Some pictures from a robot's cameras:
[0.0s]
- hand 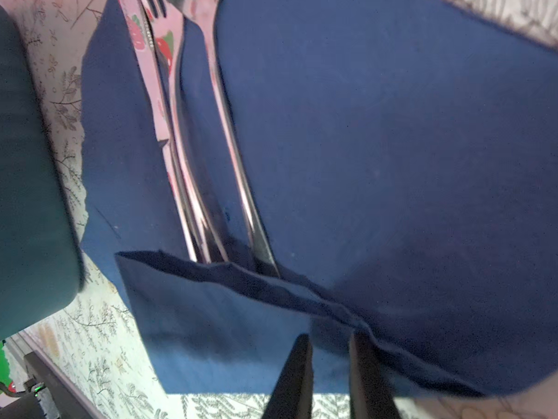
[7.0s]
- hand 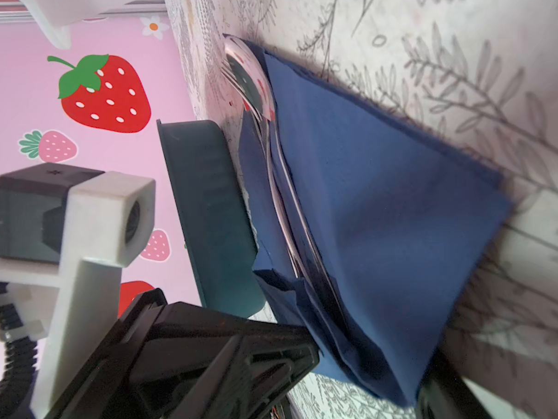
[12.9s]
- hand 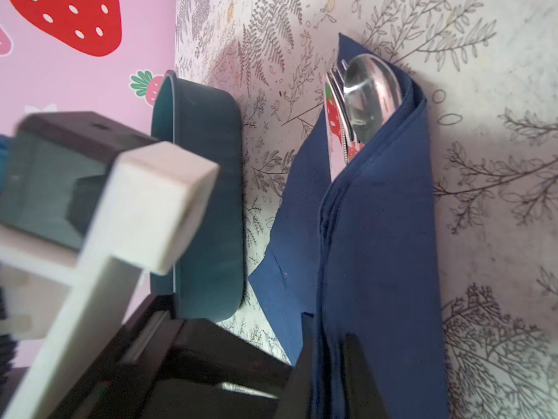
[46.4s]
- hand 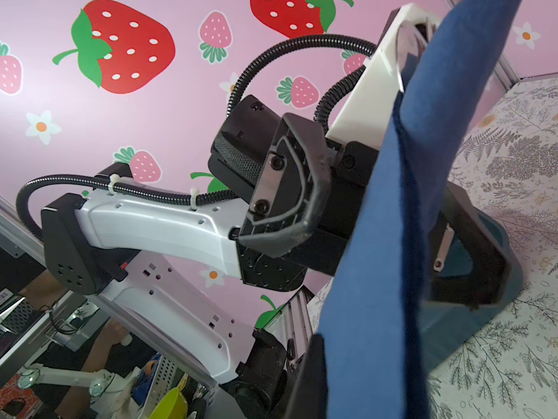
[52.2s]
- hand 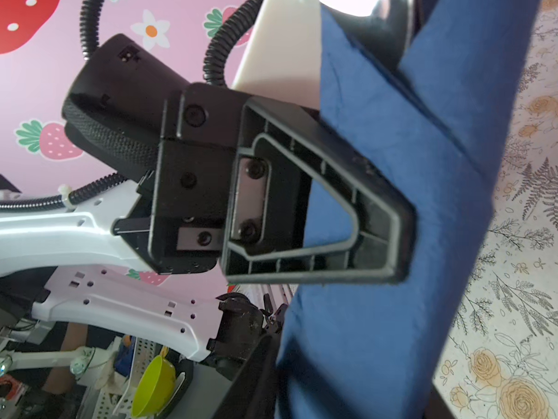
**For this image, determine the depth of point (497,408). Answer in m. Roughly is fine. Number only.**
0.27

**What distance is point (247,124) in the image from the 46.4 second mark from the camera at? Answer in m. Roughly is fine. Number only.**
0.24

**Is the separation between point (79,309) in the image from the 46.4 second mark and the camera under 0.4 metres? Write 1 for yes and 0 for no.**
0

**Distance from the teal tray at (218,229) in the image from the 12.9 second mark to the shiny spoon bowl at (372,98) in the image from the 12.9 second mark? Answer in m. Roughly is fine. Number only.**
0.20

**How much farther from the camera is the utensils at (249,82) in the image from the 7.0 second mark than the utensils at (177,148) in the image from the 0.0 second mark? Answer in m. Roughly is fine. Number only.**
0.04

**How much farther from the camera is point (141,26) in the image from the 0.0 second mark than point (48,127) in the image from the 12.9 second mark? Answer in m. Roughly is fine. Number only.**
0.05

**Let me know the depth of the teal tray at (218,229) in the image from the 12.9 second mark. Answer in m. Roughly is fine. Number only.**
0.30

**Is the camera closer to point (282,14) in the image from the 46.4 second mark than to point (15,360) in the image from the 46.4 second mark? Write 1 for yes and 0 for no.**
1

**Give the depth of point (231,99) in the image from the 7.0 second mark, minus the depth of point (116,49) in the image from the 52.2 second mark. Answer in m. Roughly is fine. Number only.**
0.11

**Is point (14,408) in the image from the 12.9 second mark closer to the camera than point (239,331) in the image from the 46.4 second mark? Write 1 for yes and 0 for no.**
1

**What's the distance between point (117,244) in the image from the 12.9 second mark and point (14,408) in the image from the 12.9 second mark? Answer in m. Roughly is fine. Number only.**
0.05

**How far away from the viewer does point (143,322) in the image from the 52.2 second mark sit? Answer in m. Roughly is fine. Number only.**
0.41

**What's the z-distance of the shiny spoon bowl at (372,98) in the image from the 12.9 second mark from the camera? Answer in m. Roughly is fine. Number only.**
0.14

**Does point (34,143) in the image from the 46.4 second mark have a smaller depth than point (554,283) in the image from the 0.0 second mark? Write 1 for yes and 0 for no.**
0

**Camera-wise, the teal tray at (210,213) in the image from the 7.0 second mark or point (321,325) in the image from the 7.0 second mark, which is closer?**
point (321,325) in the image from the 7.0 second mark

